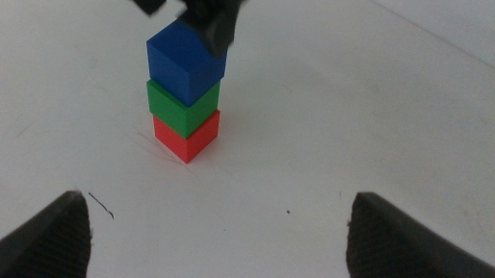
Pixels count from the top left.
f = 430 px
Query: Would a 6 inches advance of the TCP along its approach vector fall short of the blue cube at 186,69? True or false?
Result: True
Query: What side-to-side motion aligns the claw with the green cube at 182,117? Tell me briefly.
Result: 0.9 inches to the left, approximately.
Query: My fingers vs the blue cube at 186,69: how far apart, left to right? Tell me briefly.
Result: Estimate: 0.7 inches to the left.
Query: What's the remaining forward stroke to the green cube at 182,117? Tell me briefly.
Result: About 10.9 inches, forward only.
